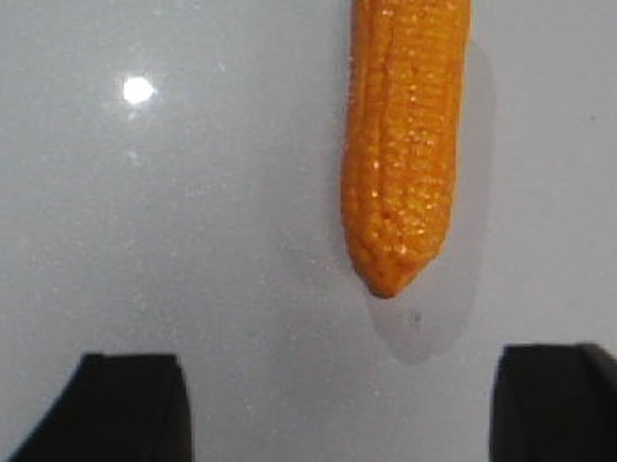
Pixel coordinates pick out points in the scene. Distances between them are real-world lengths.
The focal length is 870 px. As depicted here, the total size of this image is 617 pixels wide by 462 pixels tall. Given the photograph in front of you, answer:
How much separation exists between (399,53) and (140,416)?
0.219m

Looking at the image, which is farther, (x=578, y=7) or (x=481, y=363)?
(x=578, y=7)

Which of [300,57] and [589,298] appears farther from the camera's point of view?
[300,57]

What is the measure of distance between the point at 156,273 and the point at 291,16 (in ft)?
0.392

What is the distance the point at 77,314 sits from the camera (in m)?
0.310

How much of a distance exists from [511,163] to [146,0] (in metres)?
0.163

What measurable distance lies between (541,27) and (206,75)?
136mm

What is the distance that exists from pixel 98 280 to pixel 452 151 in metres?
0.133

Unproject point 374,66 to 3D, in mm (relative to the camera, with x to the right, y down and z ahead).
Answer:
(23, -57, 297)

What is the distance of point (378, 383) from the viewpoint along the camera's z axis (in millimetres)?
298

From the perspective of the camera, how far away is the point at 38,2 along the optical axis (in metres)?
0.359

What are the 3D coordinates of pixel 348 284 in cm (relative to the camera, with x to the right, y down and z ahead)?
(1.4, 1.9, 31.1)

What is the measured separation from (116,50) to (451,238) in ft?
0.502

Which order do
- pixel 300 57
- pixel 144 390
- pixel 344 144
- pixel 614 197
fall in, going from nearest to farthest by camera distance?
pixel 144 390, pixel 344 144, pixel 614 197, pixel 300 57

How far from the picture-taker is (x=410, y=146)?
11.22 inches

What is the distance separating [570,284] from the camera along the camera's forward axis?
30.9cm

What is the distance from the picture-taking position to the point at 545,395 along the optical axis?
0.333 feet

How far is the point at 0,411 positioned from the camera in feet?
0.980

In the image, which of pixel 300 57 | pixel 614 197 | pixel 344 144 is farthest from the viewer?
pixel 300 57

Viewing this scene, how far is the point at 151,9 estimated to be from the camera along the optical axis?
14.03 inches

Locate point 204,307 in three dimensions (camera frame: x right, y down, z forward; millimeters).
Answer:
(-36, 27, 310)

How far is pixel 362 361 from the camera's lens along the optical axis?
301 millimetres

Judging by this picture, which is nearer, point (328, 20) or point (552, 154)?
point (552, 154)
